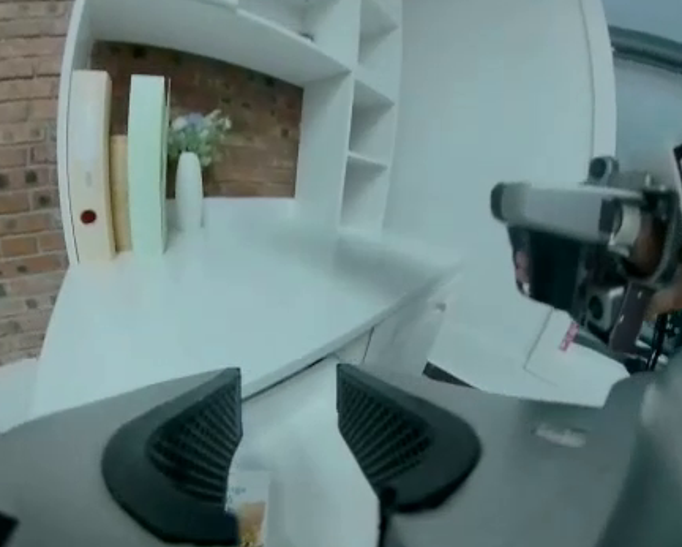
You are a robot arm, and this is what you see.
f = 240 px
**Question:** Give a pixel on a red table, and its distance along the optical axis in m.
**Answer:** No red table in view

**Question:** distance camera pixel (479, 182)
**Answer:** 0.980 metres

